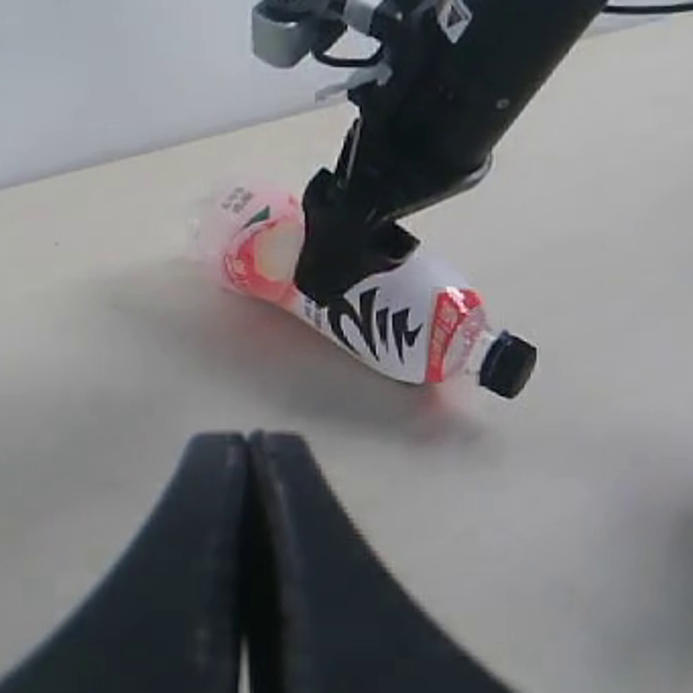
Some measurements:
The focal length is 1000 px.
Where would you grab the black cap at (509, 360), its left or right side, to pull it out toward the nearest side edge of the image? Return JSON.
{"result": "right"}
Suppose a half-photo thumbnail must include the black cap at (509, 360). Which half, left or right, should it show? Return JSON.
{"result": "right"}
